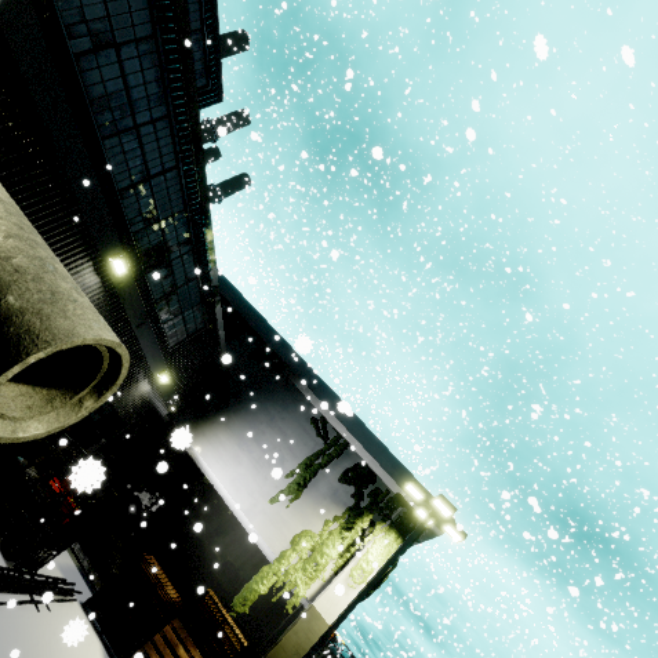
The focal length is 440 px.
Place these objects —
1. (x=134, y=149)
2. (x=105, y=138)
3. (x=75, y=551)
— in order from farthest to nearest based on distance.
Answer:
(x=75, y=551) > (x=134, y=149) > (x=105, y=138)

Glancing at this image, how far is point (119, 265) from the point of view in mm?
9778

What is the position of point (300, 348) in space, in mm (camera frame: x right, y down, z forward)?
(-155, 97, 2248)

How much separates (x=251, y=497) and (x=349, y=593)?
486cm

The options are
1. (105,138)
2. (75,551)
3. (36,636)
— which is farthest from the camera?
(75,551)

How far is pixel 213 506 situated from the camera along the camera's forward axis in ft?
67.4

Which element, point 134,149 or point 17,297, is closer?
point 17,297

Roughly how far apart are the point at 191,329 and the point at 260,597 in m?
12.4

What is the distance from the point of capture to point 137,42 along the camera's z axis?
23.2 feet

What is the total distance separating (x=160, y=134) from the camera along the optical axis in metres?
8.57

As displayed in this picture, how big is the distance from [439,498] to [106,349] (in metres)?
13.6

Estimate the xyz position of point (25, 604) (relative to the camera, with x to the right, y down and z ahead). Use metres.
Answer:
(-6.55, 5.92, 9.50)

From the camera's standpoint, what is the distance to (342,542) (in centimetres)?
1675

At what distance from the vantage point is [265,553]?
1914 centimetres

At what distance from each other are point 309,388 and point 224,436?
404cm

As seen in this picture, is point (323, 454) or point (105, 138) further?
point (323, 454)

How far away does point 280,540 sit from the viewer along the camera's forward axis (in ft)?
54.5

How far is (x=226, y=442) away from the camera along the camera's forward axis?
18178 mm

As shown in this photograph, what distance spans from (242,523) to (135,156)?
54.7 feet

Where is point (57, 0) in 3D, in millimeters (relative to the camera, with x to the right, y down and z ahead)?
(-3812, -4585, 5954)

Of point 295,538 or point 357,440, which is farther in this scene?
point 357,440

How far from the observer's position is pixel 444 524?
15687 millimetres

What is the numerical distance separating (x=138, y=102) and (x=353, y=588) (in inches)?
624
